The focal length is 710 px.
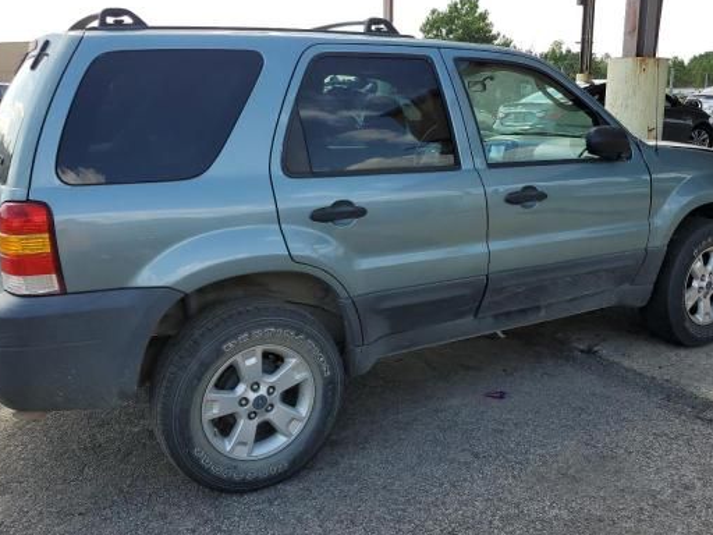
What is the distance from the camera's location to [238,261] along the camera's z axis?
279 centimetres

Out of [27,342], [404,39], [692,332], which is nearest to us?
[27,342]

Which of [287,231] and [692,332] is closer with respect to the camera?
[287,231]

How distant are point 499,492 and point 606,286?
1.61m

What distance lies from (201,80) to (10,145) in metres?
0.75

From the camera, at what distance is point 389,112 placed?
3.23m

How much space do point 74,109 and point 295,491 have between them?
68.5 inches

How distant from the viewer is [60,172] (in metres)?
2.55

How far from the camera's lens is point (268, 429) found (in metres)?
3.10

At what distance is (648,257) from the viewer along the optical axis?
4086 millimetres

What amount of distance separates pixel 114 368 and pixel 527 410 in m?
2.05

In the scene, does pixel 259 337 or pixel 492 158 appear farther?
pixel 492 158

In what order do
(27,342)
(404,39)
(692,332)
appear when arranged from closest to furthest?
(27,342) < (404,39) < (692,332)

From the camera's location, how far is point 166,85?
108 inches

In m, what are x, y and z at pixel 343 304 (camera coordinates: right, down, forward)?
(-0.06, 0.16, 3.13)

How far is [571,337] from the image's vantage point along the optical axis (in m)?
4.67

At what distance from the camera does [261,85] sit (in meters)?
2.90

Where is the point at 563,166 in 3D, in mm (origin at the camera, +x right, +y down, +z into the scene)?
(1084, -529, 3684)

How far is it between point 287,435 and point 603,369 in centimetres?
204

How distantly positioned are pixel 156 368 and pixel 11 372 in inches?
20.5

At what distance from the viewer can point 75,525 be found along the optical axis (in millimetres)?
2792

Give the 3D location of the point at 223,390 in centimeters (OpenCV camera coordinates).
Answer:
(-54, 50, 293)
